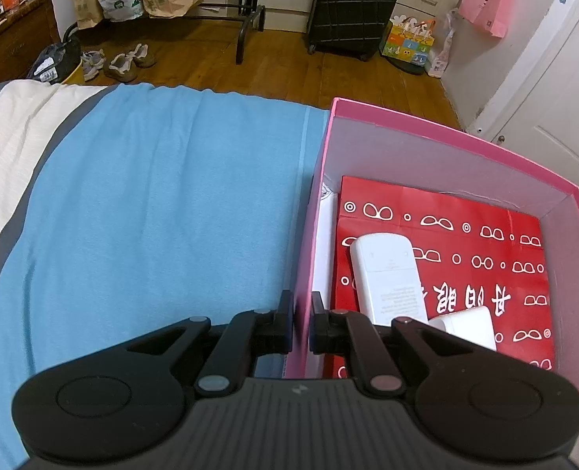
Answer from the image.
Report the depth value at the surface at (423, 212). The surface at (423, 212) has a depth from the camera of 9.8 inches.
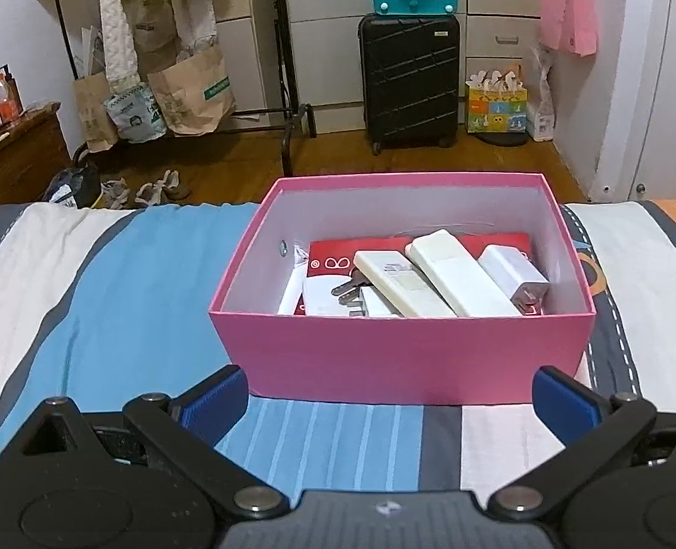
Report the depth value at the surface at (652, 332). The surface at (652, 332) has a depth from the camera of 14.5 inches.
